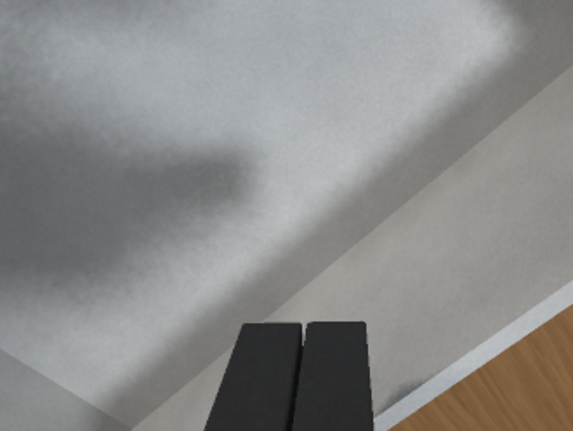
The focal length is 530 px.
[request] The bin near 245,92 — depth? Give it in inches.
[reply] ~6.5in
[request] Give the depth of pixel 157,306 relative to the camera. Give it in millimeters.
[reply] ~212mm
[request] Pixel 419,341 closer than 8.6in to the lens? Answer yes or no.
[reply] yes
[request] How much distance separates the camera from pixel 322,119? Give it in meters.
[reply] ~0.165m
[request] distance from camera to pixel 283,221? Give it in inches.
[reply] ~7.3in
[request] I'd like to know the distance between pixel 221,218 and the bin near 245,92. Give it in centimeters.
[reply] ~4.6cm
